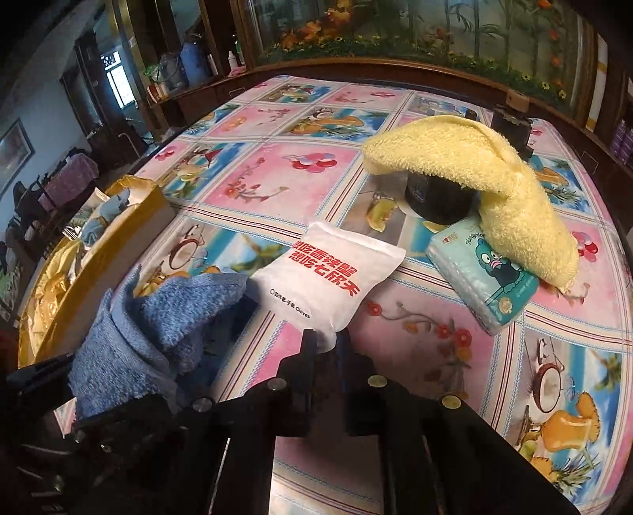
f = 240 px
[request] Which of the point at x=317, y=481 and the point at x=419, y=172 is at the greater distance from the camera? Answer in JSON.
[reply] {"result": "point at x=419, y=172"}
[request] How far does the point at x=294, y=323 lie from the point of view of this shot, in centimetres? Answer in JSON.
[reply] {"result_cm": 14.0}
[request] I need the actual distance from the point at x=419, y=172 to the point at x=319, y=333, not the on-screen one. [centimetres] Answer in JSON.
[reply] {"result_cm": 10.9}
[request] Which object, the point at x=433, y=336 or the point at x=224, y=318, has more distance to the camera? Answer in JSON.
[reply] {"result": "point at x=224, y=318"}
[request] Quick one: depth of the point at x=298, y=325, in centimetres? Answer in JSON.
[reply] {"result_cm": 13.9}
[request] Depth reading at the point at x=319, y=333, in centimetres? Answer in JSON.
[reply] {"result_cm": 13.2}
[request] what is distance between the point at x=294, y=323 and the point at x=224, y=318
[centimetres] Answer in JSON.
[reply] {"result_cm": 4.9}
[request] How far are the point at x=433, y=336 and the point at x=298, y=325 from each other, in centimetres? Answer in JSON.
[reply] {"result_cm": 7.9}
